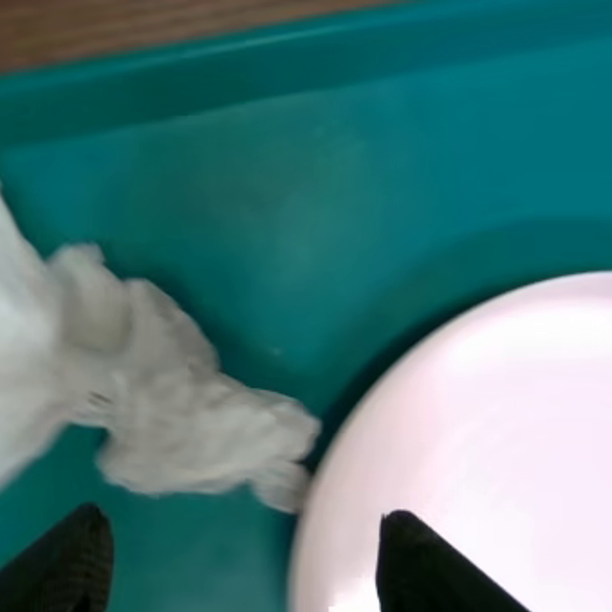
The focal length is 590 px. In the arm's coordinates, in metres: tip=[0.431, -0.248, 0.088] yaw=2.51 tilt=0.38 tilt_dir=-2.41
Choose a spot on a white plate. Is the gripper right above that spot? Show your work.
White plate: pixel (589, 430)
Spot straight below the gripper: (225, 428)
Gap right in the picture ≈ 0.119 m
Gap up in the picture ≈ -0.007 m
Picture right, in the arm's axes = (cos(yaw), sin(yaw)) = (cos(2.51), sin(2.51)) = (-0.807, 0.590)
Picture up, in the arm's axes = (-sin(yaw), cos(yaw)) = (-0.590, -0.807)
Move = gap right * picture right + gap up * picture up = 0.119 * (-0.807, 0.590) + (-0.007) * (-0.590, -0.807) = (-0.092, 0.076) m
Target = tip + move = (0.431, -0.248) + (-0.092, 0.076) = (0.339, -0.172) m
Length of the move = sqrt((-0.092)^2 + 0.076^2) = 0.119 m
Lined up (within 0.02 m)? 0.119 >= 0.02, so no
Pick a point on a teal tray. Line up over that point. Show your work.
Teal tray: pixel (347, 170)
Spot straight below the gripper: (225, 428)
Gap right in the picture ≈ 0.038 m
Gap up in the picture ≈ 0.075 m
Picture right, in the arm's axes = (cos(yaw), sin(yaw)) = (cos(2.51), sin(2.51)) = (-0.807, 0.590)
Picture up, in the arm's axes = (-sin(yaw), cos(yaw)) = (-0.590, -0.807)
Move = gap right * picture right + gap up * picture up = 0.038 * (-0.807, 0.590) + 0.075 * (-0.590, -0.807) = (-0.075, -0.038) m
Target = tip + move = (0.431, -0.248) + (-0.075, -0.038) = (0.356, -0.286) m
Length of the move = sqrt((-0.075)^2 + (-0.038)^2) = 0.084 m
Lined up already (within 0.02 m)? 0.084 >= 0.02, so no
